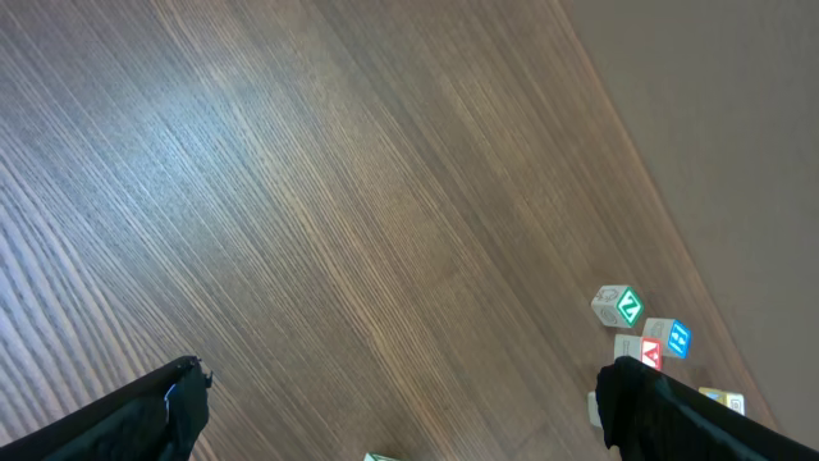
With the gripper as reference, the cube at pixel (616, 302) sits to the right.
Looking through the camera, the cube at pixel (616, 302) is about 0.389 m away.
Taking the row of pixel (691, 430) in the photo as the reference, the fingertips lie above it.
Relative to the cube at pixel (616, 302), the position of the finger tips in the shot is lower.
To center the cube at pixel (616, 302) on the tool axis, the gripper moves 0.194 m right and 0.159 m down.
